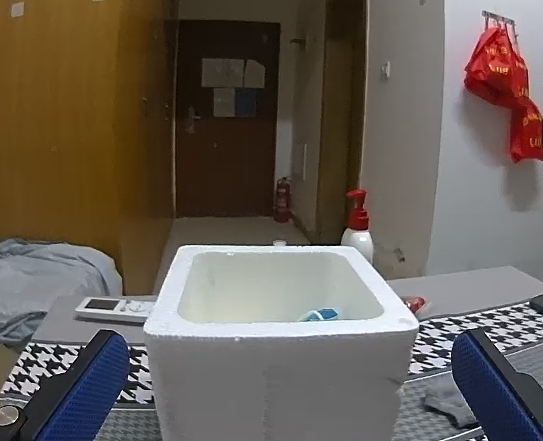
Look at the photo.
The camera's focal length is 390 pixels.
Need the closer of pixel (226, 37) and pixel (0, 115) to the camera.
Pixel (0, 115).
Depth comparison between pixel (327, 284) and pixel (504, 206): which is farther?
Pixel (504, 206).
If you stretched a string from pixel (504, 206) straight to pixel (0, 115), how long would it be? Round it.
223 centimetres.
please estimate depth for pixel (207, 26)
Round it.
359 centimetres.
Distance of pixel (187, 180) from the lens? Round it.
395 centimetres.
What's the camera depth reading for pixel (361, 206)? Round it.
51 centimetres.
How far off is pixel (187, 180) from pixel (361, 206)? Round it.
360 centimetres.
